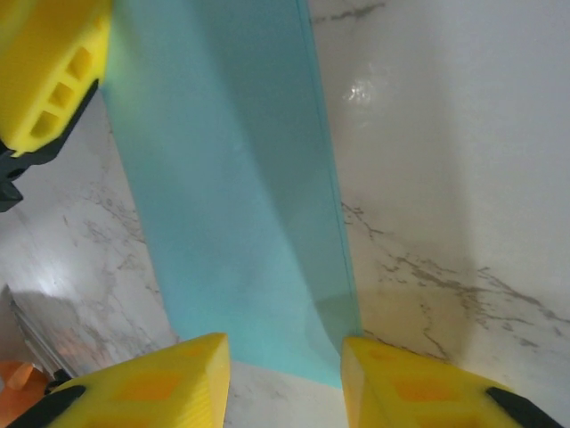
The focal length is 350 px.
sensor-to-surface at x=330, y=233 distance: 8.3 cm
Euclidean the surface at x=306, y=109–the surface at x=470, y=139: 3.4 cm
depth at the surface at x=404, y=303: 7.7 cm
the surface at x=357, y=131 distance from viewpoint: 7.0 cm
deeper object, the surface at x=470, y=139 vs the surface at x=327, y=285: the surface at x=327, y=285
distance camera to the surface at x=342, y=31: 6.5 cm
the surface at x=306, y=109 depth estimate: 7.6 cm
